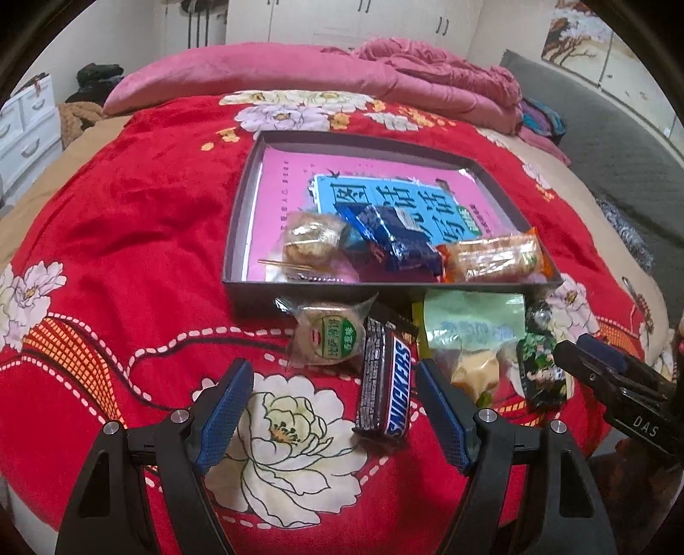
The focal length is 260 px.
Depth reading at the spot at (375,77)?

49.8 cm

Taking 110 cm as the threshold, is the pink quilt at (384,77) beyond it from the camera? Write 1 for yes and 0 for no.

0

the depth at the blue wrapper at (398,239)?

16.6 cm

I'd like to know the distance between the pink quilt at (384,77) and the blue wrapper at (398,239).

62.5 cm

Say whether the pale green bag at (475,324) is located less than 7 cm from the camera that shot this. Write 1 for yes and 0 for no.

0

Could you estimate how far the dark shallow box at (240,213) is from the camera?

18.5 cm

